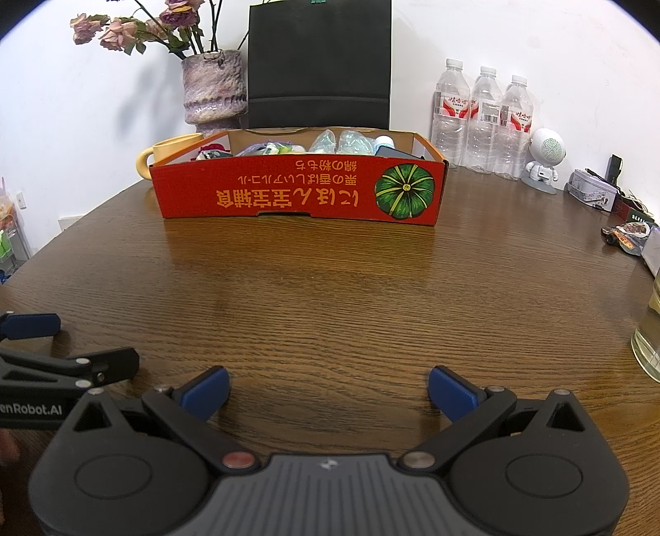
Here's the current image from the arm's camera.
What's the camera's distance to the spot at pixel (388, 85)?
400 mm
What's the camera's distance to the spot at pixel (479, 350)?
171 mm
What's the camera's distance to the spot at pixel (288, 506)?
42 mm
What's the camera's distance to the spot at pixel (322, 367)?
163 mm
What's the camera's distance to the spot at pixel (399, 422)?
136 mm
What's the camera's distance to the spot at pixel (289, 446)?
126 mm
